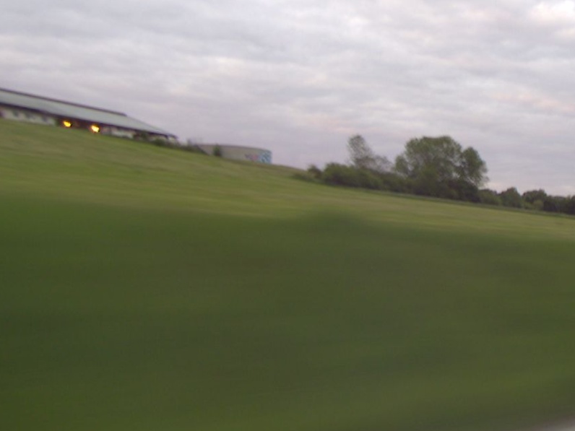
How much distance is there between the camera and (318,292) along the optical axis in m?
9.95

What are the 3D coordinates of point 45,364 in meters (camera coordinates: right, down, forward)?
(-2.11, 1.29, 6.80)

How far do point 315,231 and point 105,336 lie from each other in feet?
18.3

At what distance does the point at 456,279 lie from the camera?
11409 millimetres

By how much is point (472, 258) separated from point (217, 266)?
5246 mm

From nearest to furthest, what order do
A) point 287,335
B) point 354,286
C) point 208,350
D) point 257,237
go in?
point 208,350 < point 287,335 < point 354,286 < point 257,237

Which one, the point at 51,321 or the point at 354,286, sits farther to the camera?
the point at 354,286

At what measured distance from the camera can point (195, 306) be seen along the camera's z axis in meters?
8.52

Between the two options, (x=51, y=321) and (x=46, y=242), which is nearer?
(x=51, y=321)

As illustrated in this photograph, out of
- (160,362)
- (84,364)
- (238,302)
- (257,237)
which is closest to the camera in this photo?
(84,364)

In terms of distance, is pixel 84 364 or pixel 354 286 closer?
pixel 84 364

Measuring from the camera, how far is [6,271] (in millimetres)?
7887

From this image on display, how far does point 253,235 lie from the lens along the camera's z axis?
11.3 metres

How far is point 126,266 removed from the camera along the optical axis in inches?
368

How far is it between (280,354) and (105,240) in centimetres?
342

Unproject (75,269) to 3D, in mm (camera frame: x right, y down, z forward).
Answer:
(-2355, 602, 8650)

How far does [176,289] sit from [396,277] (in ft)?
11.5

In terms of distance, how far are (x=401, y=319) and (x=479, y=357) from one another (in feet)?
3.89

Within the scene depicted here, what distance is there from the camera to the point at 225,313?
8300 millimetres

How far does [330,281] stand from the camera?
9627 mm

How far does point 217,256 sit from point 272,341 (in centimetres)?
258

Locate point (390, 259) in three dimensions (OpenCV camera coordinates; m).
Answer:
(1.62, 0.66, 11.11)

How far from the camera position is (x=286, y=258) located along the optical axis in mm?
10840
